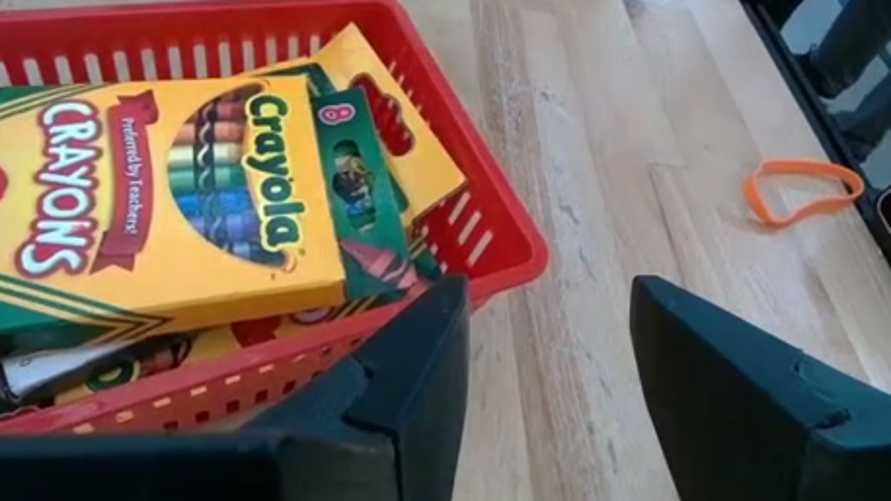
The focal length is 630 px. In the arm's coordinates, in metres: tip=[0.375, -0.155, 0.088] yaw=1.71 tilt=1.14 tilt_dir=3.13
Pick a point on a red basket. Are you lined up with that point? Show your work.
Red basket: at (197, 39)
Spot straight below the gripper: (432, 474)
Offset right in the picture ≈ -0.089 m
Offset up in the picture ≈ 0.096 m
Picture right, in the arm's axes = (cos(yaw), sin(yaw)) = (cos(1.71), sin(1.71)) = (-0.139, 0.990)
Picture up, in the arm's axes = (-sin(yaw), cos(yaw)) = (-0.990, -0.139)
Move = offset right × picture right + offset up × picture up = -0.089 × (-0.139, 0.990) + 0.096 × (-0.990, -0.139) = (-0.083, -0.101) m
New position = tip + move = (0.375, -0.155) + (-0.083, -0.101) = (0.292, -0.256) m
Distance to move = √((-0.083)² + (-0.101)²) = 0.131 m
Lined up (within 0.02 m)? 0.131 ≥ 0.02, so no
